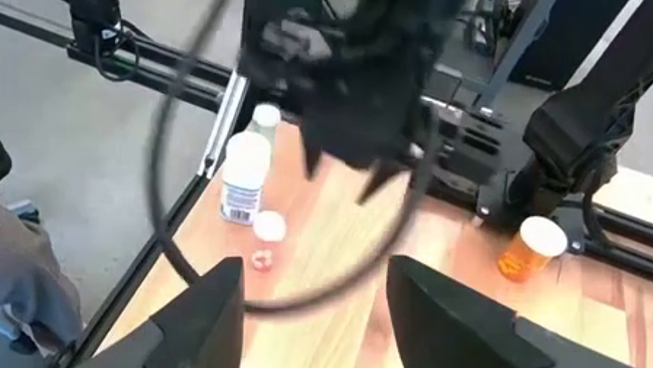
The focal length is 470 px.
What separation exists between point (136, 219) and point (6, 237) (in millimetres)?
729

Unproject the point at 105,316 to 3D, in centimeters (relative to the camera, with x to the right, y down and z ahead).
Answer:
(-19.4, 11.6, 39.1)

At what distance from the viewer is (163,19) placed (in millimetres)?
2273

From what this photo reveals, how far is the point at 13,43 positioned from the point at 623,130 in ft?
7.312

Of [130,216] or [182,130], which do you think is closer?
[130,216]

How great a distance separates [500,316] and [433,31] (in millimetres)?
216

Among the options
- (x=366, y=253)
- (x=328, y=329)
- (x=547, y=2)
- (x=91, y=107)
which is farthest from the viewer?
(x=547, y=2)

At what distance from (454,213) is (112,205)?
1238 mm

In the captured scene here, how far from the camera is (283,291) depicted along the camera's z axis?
429mm

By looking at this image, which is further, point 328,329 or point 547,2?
point 547,2

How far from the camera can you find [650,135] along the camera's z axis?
2180 mm

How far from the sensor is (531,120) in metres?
0.525

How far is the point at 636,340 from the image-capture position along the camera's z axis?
52.8cm

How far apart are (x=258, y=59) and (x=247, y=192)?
161 mm

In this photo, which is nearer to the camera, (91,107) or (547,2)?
(91,107)

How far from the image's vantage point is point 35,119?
1652 mm

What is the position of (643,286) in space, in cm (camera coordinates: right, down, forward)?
(36.3, 11.9, 57.8)

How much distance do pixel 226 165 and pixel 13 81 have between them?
1804 millimetres

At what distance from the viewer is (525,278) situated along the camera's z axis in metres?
0.542

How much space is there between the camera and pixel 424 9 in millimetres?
255

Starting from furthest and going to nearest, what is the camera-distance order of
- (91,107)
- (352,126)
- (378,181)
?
1. (91,107)
2. (378,181)
3. (352,126)

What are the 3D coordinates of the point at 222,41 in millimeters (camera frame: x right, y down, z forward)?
(-497, -672, 2208)

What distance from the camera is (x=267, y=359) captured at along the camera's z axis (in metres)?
0.384
